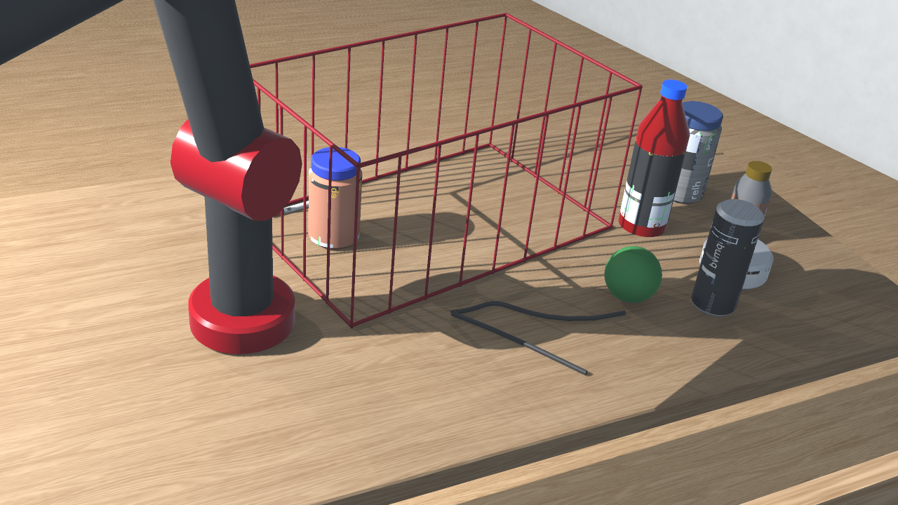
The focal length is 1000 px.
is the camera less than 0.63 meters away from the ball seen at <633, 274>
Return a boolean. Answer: false
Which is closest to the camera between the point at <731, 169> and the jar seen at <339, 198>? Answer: The nearer to the camera, of the point at <731, 169> and the jar seen at <339, 198>, is the jar seen at <339, 198>.
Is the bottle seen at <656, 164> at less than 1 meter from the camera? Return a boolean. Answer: false
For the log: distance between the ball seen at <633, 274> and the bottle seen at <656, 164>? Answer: The ball seen at <633, 274> and the bottle seen at <656, 164> are 0.18 meters apart.
